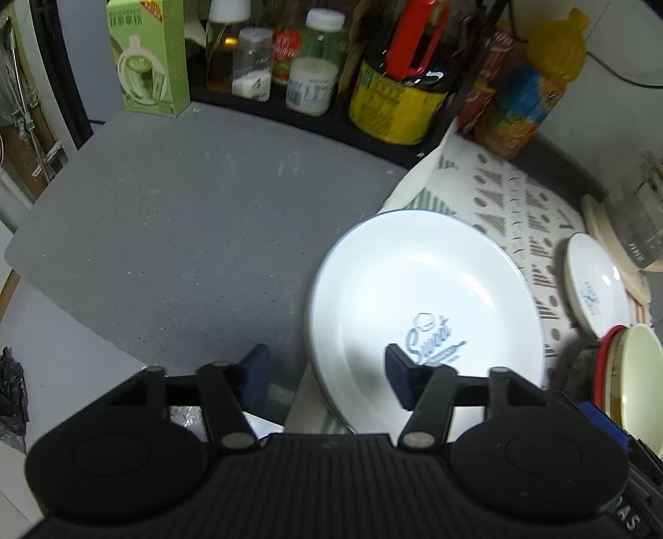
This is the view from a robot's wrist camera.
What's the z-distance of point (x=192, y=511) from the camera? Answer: Around 0.037 meters
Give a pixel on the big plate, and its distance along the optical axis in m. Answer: (x=422, y=297), 0.251 meters
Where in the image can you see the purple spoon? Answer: Not in frame
